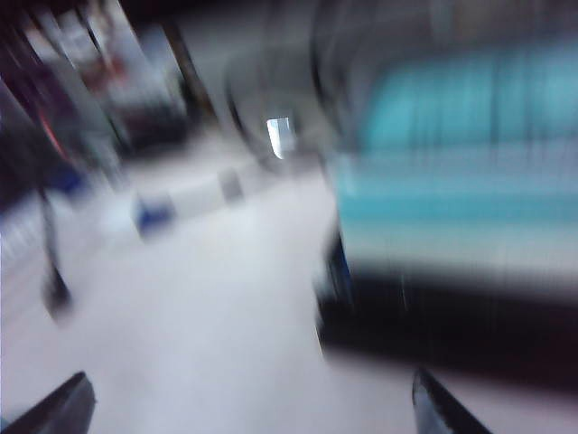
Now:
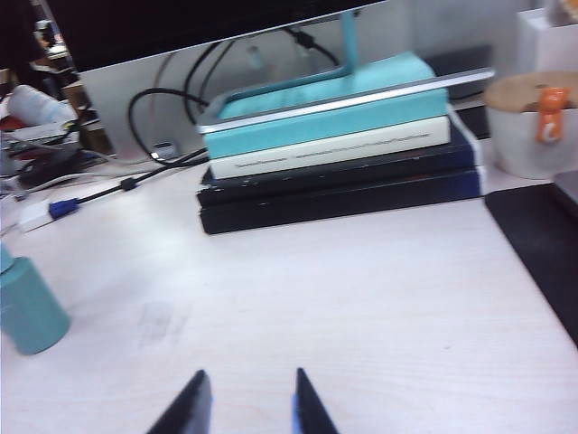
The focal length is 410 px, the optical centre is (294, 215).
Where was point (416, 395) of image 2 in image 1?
out of view
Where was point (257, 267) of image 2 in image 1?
out of view
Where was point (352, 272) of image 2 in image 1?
out of view
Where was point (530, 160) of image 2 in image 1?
out of view
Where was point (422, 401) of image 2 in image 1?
out of view
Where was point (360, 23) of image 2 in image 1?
out of view
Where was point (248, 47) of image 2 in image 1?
out of view
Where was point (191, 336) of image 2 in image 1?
out of view
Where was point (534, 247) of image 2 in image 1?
out of view
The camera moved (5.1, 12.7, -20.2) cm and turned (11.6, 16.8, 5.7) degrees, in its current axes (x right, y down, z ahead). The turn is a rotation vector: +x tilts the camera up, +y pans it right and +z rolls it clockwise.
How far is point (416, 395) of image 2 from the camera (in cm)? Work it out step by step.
Same point in image 1: out of view, so can't triangulate
Depth by eye: about 24.4 cm
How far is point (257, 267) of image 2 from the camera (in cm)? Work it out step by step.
Same point in image 1: out of view, so can't triangulate
Depth by eye: about 38.6 cm
